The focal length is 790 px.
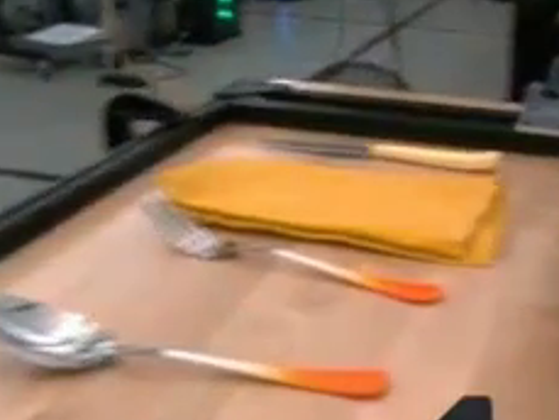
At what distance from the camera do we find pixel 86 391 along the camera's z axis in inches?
15.57

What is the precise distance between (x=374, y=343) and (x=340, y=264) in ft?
0.31

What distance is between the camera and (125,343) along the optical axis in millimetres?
434

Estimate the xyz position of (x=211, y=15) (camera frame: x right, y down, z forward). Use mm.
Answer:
(-322, -1005, 4430)

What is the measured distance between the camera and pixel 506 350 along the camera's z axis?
403mm

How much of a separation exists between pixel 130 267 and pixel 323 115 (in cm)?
31.6

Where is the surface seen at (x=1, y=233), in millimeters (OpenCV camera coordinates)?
(-166, 16, 541)

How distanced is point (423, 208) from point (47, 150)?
2782 mm

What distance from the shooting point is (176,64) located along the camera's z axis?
3935 mm

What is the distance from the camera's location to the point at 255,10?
16.498ft

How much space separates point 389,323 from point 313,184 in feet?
0.62

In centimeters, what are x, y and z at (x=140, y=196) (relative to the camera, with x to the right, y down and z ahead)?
(-9.7, -0.8, 62.3)

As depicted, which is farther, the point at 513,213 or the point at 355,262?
the point at 513,213

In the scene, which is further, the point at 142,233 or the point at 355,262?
the point at 142,233

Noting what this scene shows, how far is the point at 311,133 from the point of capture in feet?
2.50

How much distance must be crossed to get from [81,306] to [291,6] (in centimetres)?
511.6

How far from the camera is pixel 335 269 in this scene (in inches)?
19.47

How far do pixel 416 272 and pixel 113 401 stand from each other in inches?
7.76

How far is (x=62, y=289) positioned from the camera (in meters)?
0.49

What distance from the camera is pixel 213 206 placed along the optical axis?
0.57 m
